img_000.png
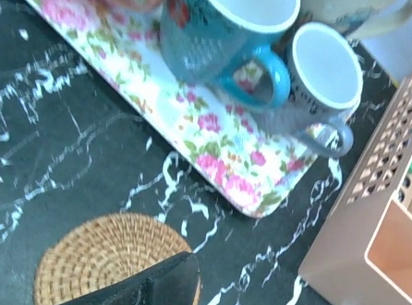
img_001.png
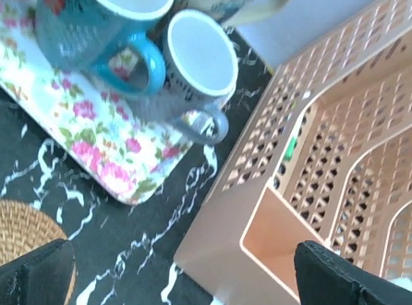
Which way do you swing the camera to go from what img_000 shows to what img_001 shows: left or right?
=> right
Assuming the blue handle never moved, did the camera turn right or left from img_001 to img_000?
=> left
